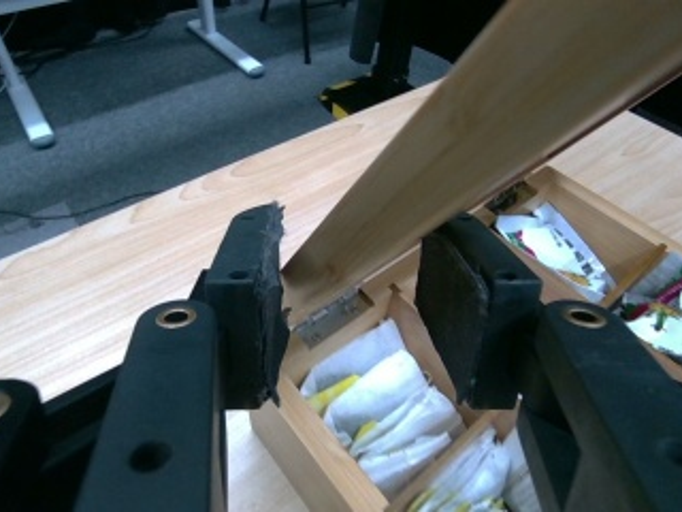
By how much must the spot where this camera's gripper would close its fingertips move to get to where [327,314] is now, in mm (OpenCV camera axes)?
(-11, 25, 100)

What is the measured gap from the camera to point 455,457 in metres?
0.19

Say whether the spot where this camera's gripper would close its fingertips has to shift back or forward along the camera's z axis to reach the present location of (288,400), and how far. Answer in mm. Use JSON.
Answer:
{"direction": "forward", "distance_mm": 71}

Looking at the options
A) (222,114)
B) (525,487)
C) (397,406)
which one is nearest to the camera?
(525,487)

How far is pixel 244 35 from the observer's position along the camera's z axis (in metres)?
1.96

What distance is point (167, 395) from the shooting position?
0.06m

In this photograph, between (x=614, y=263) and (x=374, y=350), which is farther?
(x=614, y=263)

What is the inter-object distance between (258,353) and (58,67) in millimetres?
2061

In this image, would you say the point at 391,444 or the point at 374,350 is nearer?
the point at 391,444

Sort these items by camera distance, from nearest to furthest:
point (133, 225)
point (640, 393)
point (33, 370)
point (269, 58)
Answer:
point (640, 393) < point (33, 370) < point (133, 225) < point (269, 58)

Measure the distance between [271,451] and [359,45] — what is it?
1474 millimetres

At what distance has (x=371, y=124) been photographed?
0.45 metres

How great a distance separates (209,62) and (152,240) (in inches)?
66.36

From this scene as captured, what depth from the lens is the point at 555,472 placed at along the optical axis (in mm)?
69

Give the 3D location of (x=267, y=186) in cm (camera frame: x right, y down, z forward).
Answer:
(-6.0, -5.7, 37.6)

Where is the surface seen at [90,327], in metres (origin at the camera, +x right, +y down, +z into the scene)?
(-0.155, 0.044, 0.278)

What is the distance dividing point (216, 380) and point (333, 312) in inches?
5.95

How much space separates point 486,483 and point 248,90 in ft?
5.57

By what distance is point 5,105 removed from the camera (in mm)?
1508

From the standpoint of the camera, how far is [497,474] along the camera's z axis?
196mm

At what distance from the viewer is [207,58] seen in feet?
5.95

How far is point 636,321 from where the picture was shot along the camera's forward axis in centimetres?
25.1

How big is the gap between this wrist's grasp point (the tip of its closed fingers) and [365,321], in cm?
11.5

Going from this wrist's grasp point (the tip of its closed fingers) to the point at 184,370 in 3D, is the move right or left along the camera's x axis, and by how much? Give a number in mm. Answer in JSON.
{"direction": "left", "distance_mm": 26}

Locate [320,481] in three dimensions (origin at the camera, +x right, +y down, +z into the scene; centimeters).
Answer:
(-0.8, 8.7, 17.7)

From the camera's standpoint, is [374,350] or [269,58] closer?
[374,350]

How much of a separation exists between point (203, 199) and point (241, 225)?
278 mm
